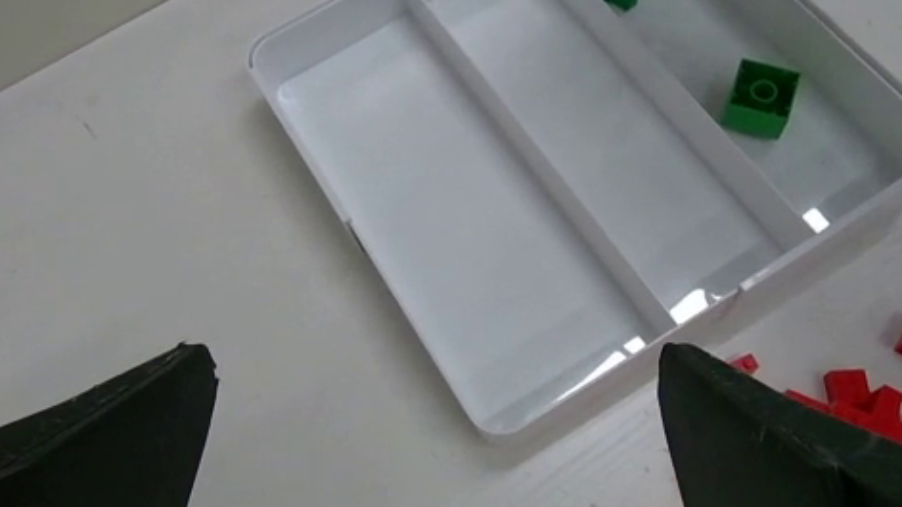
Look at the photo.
left or right: gripper position relative to the small green brick located at (763, 96) in the image?
Left.
Measured from the camera's view, what's the offset of the white tray located at (512, 138) from the small green brick located at (763, 96) in left/right, up/down and forward/back?
Left by 13.4 cm / down by 2.0 cm / forward by 1.7 cm.
